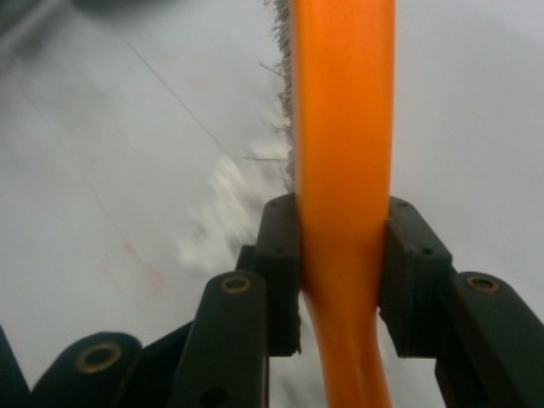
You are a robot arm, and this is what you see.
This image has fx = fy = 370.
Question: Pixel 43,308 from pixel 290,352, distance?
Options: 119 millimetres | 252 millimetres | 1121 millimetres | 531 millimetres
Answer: 252 millimetres

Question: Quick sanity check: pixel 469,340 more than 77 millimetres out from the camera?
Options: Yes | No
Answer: No

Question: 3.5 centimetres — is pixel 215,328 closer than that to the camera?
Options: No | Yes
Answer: No

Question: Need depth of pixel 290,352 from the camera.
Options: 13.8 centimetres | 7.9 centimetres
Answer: 7.9 centimetres

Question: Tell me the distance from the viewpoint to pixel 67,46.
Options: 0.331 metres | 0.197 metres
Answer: 0.331 metres

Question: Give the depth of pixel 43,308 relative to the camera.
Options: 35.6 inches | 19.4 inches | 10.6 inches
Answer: 10.6 inches

